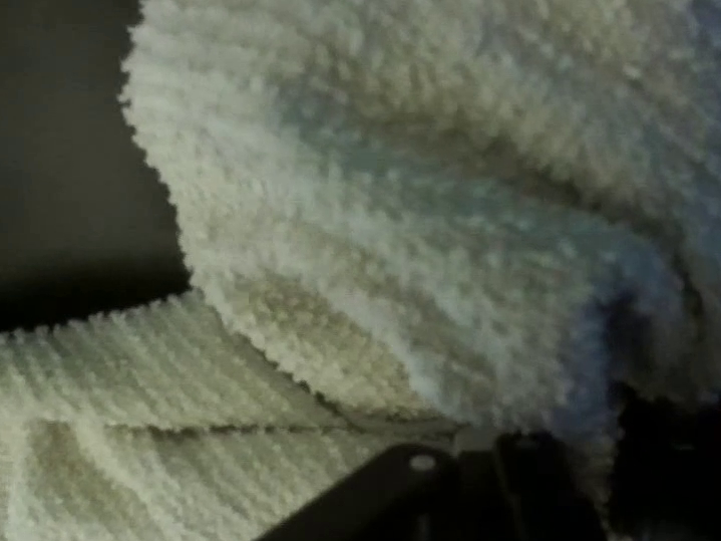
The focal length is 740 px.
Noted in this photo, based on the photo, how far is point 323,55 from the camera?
13.7 centimetres

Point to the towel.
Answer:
[383, 265]

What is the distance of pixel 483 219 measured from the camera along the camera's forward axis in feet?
0.432

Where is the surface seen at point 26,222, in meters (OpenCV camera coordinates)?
(-0.084, -0.012, 0.196)

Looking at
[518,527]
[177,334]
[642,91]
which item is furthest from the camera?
[177,334]

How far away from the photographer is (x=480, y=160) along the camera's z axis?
0.137 m

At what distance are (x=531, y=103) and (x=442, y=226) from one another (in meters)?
0.027

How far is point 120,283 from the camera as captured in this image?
199 mm

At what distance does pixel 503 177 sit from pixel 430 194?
14mm

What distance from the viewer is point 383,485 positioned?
11.2cm

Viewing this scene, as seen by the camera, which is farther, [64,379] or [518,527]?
[64,379]

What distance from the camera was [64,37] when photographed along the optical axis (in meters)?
0.171

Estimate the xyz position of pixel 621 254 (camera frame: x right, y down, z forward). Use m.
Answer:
(0.046, -0.003, 0.128)

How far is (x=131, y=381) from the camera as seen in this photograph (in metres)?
0.168

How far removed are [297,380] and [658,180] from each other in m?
0.084

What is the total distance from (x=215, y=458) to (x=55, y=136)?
8.5 cm

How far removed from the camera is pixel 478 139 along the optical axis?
0.448 feet

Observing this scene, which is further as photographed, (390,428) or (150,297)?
(150,297)
